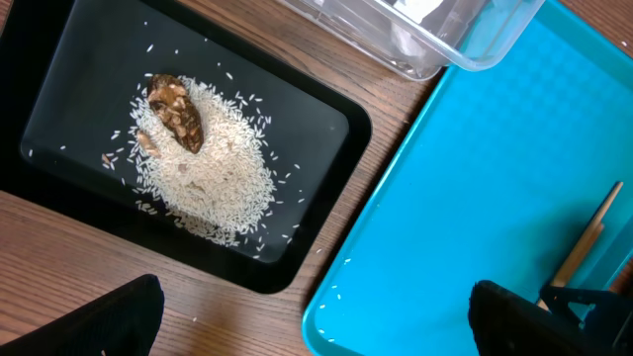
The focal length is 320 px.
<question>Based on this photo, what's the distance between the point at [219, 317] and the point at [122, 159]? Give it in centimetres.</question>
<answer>18.1 centimetres.</answer>
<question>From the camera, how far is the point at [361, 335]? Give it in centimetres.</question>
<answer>35.4 centimetres.</answer>
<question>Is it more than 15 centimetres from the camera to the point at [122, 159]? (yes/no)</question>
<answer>Yes.</answer>
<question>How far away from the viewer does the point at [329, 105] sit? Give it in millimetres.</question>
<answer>292 millimetres.</answer>
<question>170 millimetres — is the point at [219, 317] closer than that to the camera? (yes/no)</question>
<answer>No.</answer>
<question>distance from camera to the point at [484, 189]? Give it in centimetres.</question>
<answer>33.3 centimetres.</answer>
